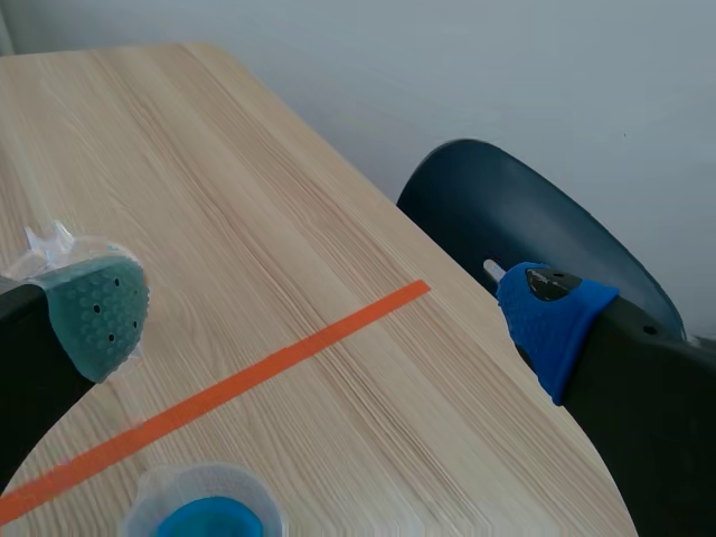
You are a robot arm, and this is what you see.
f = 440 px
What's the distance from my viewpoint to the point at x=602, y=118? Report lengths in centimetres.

99.9 centimetres.

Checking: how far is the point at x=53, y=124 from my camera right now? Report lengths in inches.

22.7 inches.

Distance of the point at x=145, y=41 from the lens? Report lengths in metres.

1.068 metres.

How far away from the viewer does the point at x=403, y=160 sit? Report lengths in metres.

1.163 metres.

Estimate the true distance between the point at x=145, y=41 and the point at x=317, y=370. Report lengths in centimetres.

104.9 centimetres.

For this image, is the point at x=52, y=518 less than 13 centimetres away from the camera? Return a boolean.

False

